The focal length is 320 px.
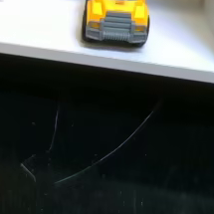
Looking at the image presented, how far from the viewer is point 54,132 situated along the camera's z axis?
341mm

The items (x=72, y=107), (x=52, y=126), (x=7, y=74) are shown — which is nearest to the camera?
(x=52, y=126)

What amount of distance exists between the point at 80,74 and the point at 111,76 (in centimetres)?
4.4

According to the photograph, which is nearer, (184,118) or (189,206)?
(189,206)

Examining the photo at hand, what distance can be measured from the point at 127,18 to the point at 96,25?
29mm

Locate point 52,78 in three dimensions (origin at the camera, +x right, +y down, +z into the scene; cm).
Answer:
(-7.3, -3.8, 42.1)

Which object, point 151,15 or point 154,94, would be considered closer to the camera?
point 151,15

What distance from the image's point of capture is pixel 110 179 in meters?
0.301

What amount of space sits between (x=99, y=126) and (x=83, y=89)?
7.1 cm

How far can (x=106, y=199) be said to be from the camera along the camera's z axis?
28.4 cm

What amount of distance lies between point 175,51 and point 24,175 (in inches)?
7.30

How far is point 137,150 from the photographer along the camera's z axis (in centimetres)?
33.6

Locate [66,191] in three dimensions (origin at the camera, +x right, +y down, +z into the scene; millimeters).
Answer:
(-36, 73, 284)

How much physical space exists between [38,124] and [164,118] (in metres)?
0.145

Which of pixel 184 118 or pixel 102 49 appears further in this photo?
pixel 184 118

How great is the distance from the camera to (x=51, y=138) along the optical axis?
33.4 cm

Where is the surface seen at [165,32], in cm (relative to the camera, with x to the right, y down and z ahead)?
(6.3, -8.2, 35.3)

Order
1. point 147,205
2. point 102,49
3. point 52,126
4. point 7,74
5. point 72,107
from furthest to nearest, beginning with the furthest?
point 7,74 → point 72,107 → point 52,126 → point 102,49 → point 147,205

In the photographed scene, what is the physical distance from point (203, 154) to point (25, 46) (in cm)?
20.9

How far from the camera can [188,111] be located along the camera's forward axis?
0.398 m

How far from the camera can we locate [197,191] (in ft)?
0.997

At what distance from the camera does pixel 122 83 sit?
431mm

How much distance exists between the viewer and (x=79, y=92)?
15.84 inches
